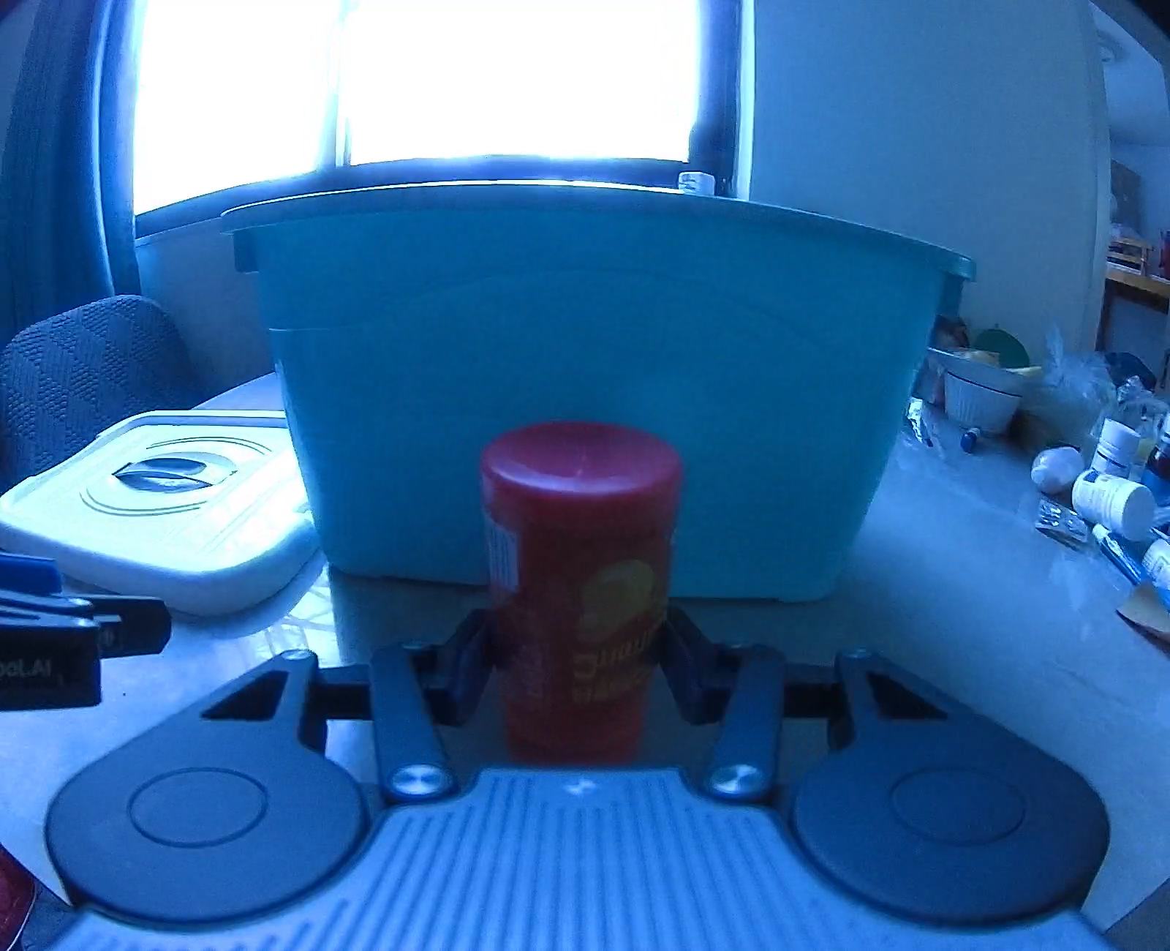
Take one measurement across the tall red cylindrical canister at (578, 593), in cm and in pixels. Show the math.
Real span: about 3.7 cm
Endpoints: (492, 593), (667, 593)
Span in pixels = 667 - 492 = 175 px
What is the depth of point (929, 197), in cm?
66.2
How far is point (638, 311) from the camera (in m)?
0.174
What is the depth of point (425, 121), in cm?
81.9
